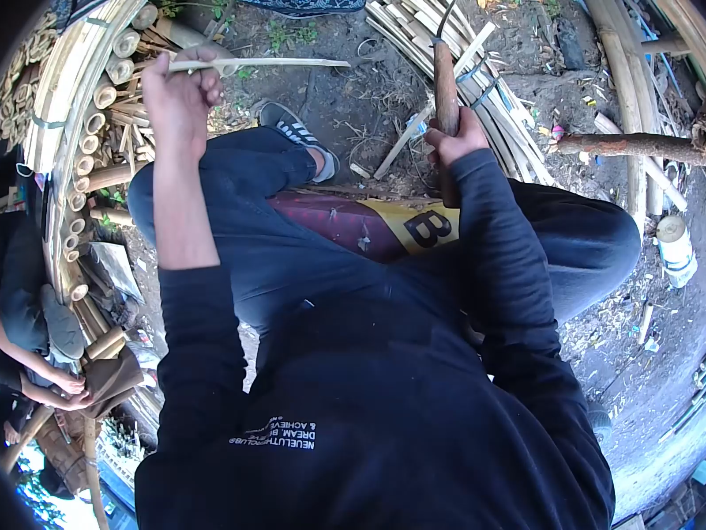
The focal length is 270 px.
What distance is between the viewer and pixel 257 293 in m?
0.383

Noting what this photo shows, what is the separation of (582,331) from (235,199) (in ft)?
4.104

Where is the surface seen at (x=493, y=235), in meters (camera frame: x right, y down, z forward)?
(0.156, -0.034, 0.274)

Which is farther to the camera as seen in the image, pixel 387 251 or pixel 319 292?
pixel 387 251

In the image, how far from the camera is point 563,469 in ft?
0.384

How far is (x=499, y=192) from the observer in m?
0.262

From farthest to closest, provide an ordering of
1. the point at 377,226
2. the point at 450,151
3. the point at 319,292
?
1. the point at 377,226
2. the point at 319,292
3. the point at 450,151

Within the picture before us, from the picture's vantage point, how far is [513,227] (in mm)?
263

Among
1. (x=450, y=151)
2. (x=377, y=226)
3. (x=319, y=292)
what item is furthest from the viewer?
(x=377, y=226)

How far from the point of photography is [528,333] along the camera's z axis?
0.840ft

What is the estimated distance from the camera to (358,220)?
0.478 m

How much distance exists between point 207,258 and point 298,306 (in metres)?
0.152

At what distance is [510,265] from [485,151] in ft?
0.438

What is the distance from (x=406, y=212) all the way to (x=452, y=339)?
0.891 feet

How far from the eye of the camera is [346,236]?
492 mm

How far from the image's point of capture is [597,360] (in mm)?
836

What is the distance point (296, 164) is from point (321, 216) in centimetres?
16.1

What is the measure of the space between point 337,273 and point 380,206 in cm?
16.8

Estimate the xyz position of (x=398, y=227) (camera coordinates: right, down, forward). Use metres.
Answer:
(0.079, -0.066, 0.471)

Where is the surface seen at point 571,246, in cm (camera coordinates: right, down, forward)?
(28.1, -2.6, 26.7)

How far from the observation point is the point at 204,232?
0.260m

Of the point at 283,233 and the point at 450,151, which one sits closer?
the point at 450,151

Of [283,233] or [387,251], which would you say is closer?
[283,233]
